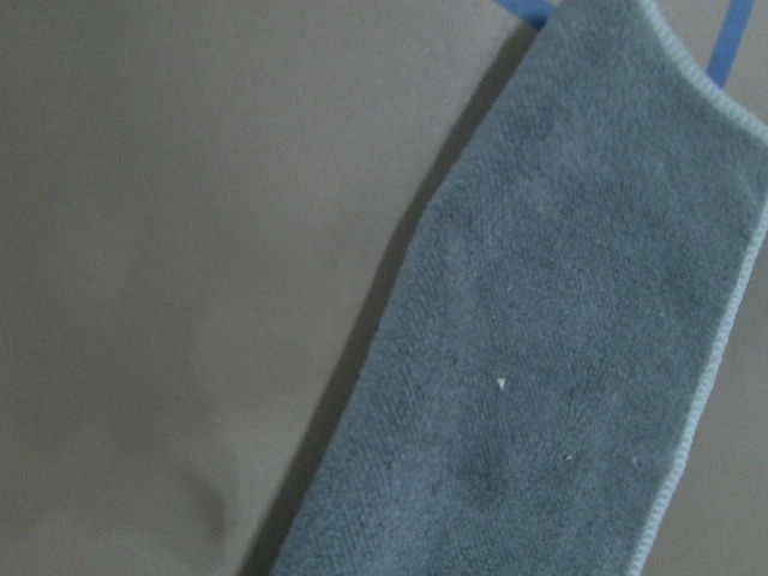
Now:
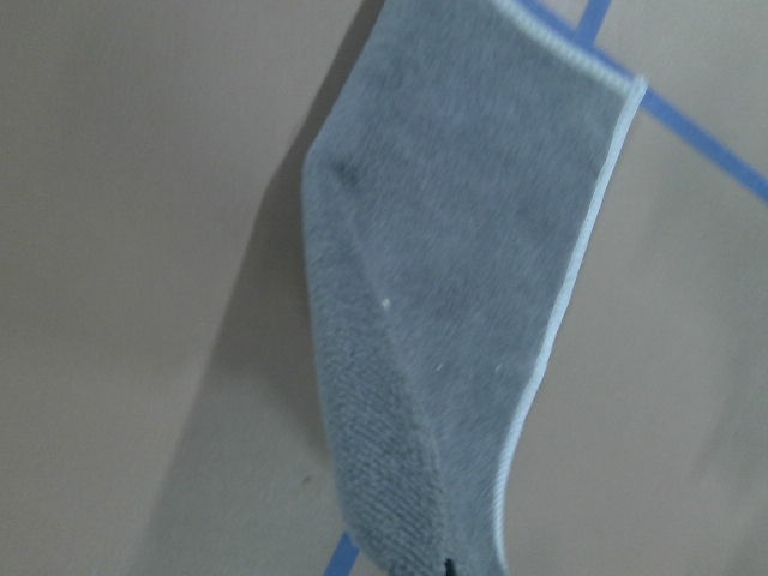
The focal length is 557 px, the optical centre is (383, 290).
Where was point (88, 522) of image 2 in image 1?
out of view
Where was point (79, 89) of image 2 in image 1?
[135, 171]
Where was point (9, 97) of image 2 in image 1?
[48, 187]
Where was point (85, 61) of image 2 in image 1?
[142, 136]
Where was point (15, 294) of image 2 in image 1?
[63, 433]
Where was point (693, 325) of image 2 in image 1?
out of view
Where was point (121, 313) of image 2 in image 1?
[194, 445]
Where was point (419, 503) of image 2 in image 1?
out of view
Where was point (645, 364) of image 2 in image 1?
out of view
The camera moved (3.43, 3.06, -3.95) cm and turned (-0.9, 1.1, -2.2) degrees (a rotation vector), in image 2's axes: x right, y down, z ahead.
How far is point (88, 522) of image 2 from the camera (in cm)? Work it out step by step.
Same point in image 1: out of view, so can't triangulate
Depth by eye ~ 19.4 cm
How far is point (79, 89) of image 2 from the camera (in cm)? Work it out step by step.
Same point in image 1: (135, 171)
Lens distortion: small
Without the rotation = (135, 171) rotated by (0.9, -1.1, 2.2) degrees = (126, 151)
Disparity in y = 151 - 89 = 62 px
Pixels from centre = 151 - 290 = -139 px
Depth = (focal length * move down - pixels from centre * move ahead) / disparity = (557 * 3.06 - (-139) * (-3.95)) / 62 = (1704.42 - 549.05) / 62 = 1155.37 / 62 = 18.6 cm
